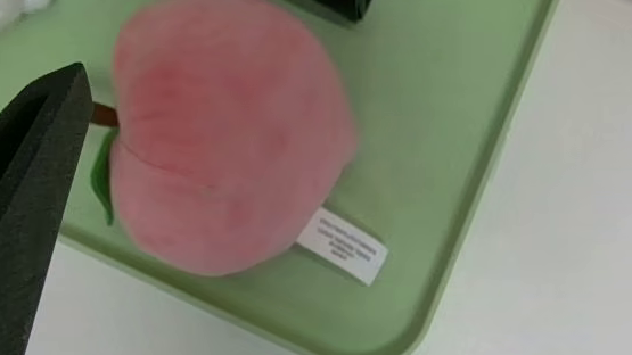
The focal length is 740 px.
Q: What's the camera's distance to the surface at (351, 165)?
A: around 36.9cm
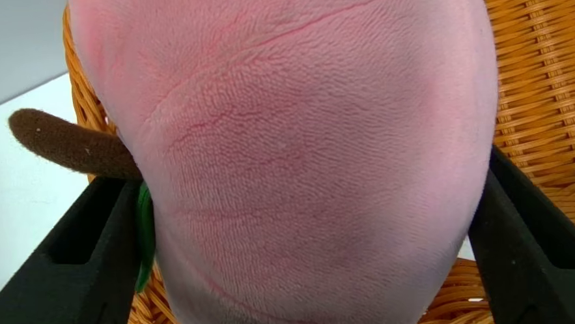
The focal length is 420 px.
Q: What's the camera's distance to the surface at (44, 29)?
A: around 24.7cm
